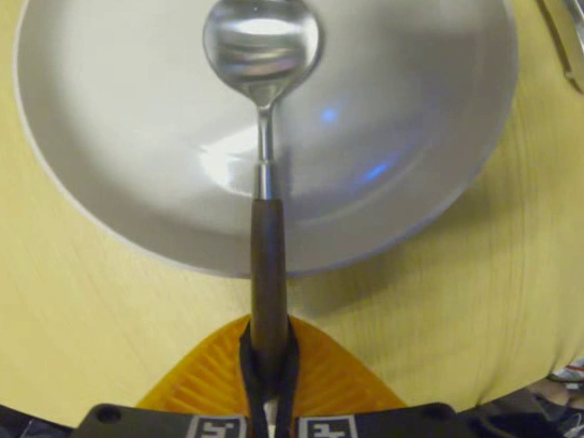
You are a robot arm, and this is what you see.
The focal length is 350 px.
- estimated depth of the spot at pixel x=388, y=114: 0.127 metres.
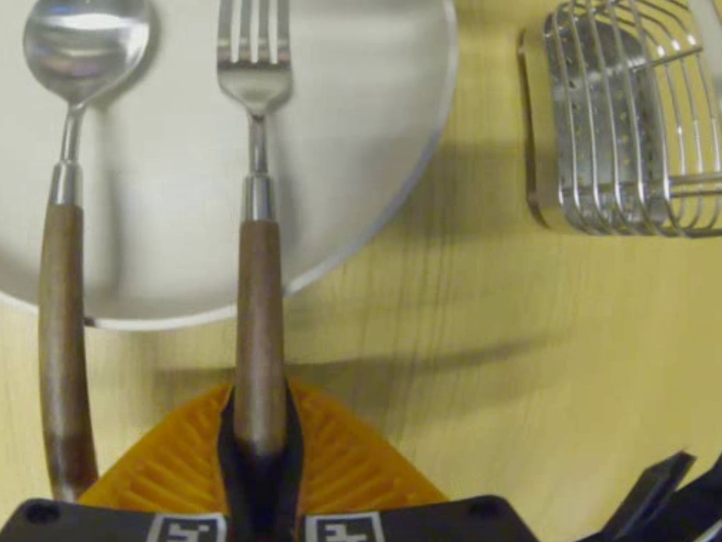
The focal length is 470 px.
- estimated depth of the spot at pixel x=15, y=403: 0.123 metres.
